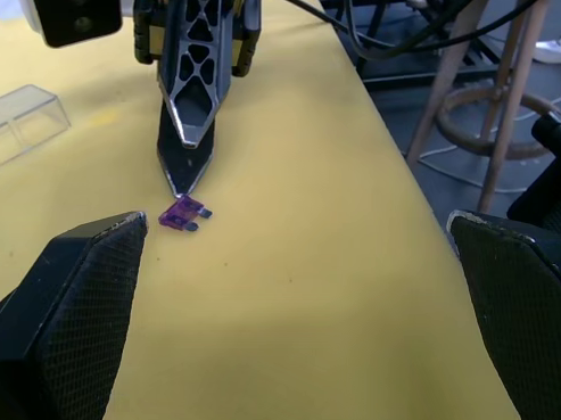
nearer the camera? point (148, 31) or point (283, 301) point (283, 301)
Compared with point (530, 313), is point (314, 32) closer to the camera? No
In terms of distance from the camera, does point (478, 304) exceed point (199, 138)? No
If I'm looking through this camera, how far away is point (324, 286)? I need it in cm. Number only. 16.6
